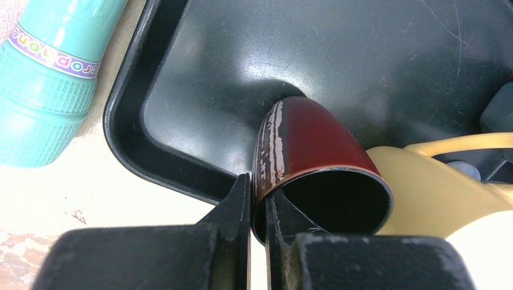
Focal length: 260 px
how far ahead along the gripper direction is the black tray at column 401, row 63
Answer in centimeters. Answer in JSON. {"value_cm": 9.5}
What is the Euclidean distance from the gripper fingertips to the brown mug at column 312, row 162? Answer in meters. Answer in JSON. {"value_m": 0.052}
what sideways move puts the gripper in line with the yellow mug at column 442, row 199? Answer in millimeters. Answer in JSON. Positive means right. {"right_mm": 99}
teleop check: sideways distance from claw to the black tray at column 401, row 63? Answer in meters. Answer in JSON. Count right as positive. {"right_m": 0.105}
